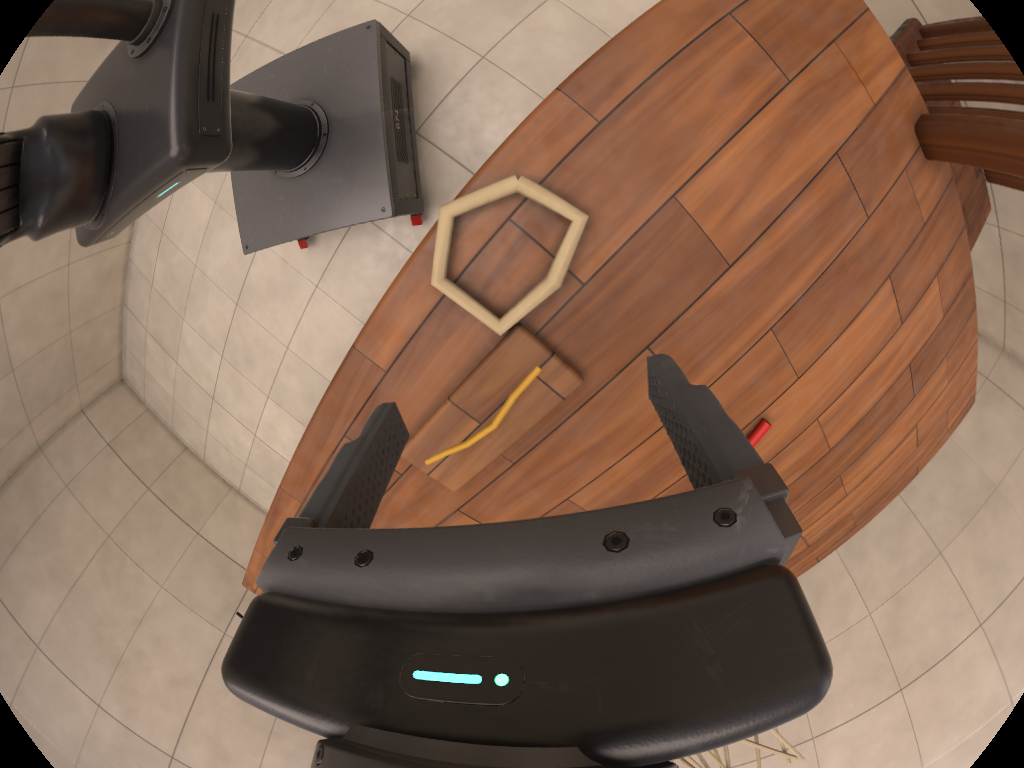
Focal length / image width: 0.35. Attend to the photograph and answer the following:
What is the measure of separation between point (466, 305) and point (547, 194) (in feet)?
0.39

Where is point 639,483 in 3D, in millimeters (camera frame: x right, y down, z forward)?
(161, 126, 425)

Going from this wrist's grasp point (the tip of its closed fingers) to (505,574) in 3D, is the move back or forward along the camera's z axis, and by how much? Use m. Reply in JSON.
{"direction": "back", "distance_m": 0.098}

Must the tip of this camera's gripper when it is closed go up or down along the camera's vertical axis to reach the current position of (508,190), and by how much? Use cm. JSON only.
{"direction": "up", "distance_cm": 16.4}

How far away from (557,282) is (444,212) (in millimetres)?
113

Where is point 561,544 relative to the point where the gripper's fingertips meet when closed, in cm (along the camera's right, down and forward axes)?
(0.5, 2.2, -9.5)

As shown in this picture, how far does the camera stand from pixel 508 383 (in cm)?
35.3

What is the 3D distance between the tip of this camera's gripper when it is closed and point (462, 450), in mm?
260

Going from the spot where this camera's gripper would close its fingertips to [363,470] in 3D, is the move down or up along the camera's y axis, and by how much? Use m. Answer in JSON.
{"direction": "down", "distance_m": 0.025}

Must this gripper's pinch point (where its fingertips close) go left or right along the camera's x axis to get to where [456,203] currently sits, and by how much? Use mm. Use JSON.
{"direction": "left", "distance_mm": 49}

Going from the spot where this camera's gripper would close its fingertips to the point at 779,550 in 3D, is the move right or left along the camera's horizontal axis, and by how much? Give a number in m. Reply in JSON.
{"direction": "right", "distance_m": 0.041}

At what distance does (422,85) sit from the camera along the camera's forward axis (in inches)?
29.95

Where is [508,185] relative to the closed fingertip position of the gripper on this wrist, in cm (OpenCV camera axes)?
(-0.6, -16.7, 10.6)

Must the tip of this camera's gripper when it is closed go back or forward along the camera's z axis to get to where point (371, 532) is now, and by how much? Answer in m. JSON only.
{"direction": "back", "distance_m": 0.083}

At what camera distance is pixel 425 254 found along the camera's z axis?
30.8 cm

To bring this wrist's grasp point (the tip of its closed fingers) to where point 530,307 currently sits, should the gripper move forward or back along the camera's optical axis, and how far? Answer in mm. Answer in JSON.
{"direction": "forward", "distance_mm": 155}

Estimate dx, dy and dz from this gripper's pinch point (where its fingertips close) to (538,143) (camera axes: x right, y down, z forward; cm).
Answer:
(1.9, -20.8, 10.1)

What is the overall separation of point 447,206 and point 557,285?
115 mm

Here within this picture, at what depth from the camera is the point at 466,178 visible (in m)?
0.90

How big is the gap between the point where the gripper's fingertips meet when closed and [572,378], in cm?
20.0
